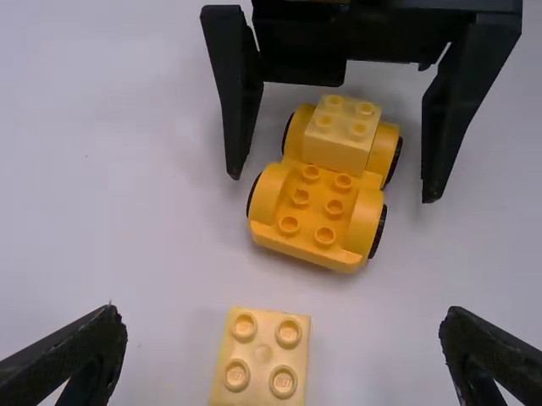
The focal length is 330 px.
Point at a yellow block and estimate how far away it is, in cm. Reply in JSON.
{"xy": [264, 351], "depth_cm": 11.7}
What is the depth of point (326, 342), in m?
0.14
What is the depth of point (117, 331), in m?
0.09
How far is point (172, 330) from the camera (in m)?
0.14
